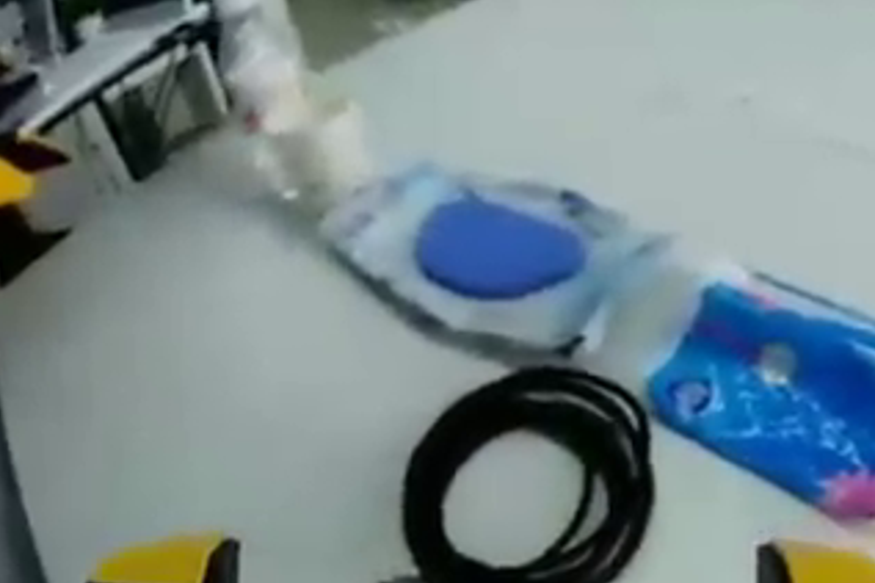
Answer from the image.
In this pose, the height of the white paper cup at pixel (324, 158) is 8.2 centimeters.
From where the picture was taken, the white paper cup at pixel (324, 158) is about 36.9 centimeters away.
